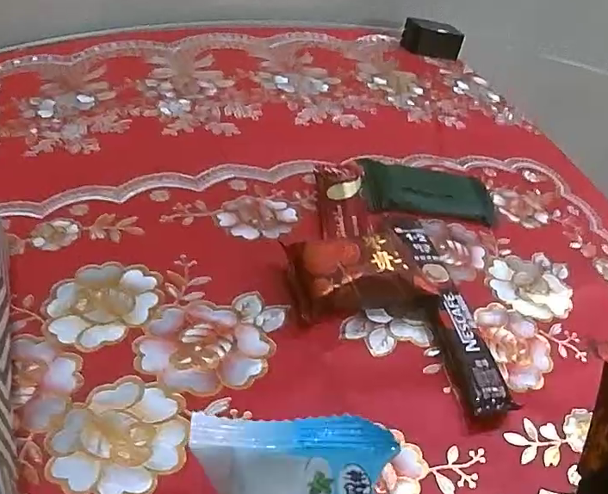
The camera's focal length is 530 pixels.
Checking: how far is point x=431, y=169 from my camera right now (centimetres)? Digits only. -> 39.4
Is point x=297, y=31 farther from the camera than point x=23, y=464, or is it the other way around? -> point x=297, y=31
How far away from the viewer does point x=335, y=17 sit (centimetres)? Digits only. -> 65.2
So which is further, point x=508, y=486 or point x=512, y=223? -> point x=512, y=223
